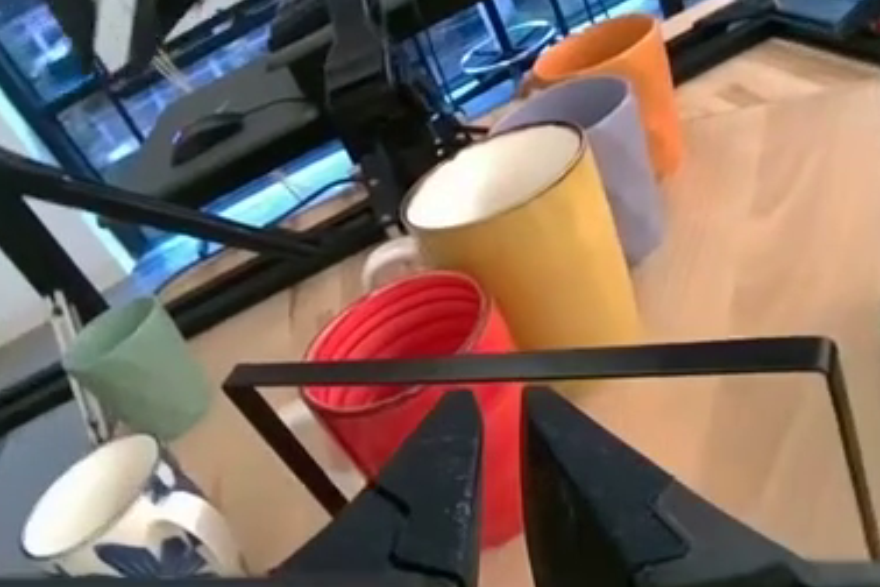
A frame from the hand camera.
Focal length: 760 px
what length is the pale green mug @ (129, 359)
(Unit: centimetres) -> 12.0 cm
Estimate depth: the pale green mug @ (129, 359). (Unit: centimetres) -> 57.9 cm
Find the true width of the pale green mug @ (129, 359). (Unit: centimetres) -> 8.5 cm
